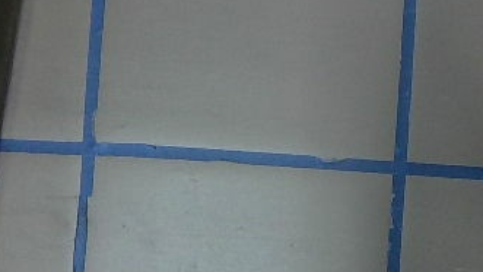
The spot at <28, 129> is 0.000 m above the table.
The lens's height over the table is 0.523 m.
